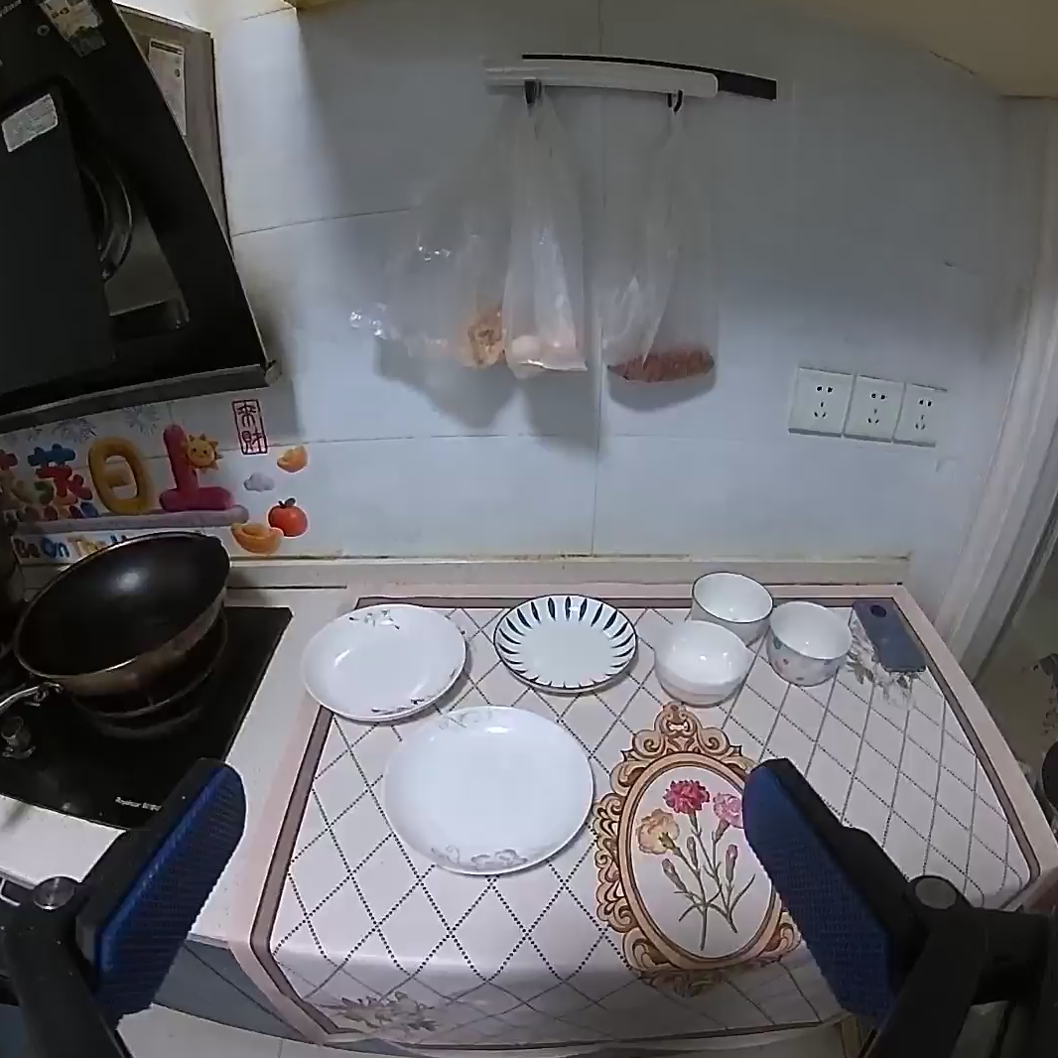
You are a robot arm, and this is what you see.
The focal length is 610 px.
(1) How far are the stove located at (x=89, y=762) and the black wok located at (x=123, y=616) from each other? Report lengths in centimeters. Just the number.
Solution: 22.3
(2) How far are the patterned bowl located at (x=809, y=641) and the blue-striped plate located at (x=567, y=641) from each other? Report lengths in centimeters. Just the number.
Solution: 31.8
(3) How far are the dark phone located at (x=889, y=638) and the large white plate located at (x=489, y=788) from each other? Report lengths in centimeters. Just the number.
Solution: 60.5
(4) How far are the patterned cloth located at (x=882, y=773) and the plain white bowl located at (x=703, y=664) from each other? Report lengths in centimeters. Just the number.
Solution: 25.8
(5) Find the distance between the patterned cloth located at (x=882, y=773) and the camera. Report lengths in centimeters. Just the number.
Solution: 56.5
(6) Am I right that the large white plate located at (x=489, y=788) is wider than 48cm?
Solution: nope
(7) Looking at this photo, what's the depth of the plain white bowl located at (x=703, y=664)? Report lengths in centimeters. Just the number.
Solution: 67.9
